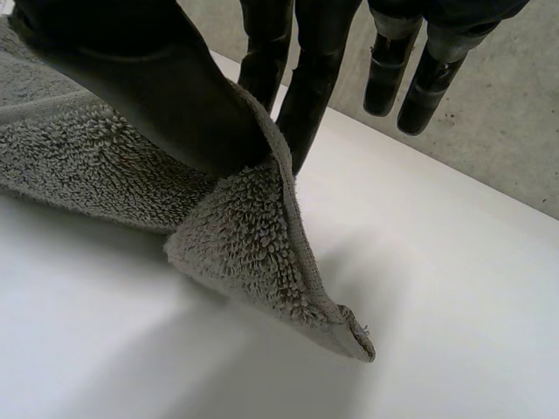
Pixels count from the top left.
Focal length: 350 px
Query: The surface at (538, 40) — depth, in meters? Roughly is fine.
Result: It's 0.50 meters away.
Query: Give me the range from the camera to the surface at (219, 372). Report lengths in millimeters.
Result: Roughly 239 millimeters.
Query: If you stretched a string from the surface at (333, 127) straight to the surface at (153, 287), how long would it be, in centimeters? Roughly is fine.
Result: approx 43 centimeters
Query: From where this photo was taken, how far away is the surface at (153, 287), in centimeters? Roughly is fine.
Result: Maybe 27 centimeters.
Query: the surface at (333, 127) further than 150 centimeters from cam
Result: Nope.
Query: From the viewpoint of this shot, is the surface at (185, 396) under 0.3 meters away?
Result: Yep.
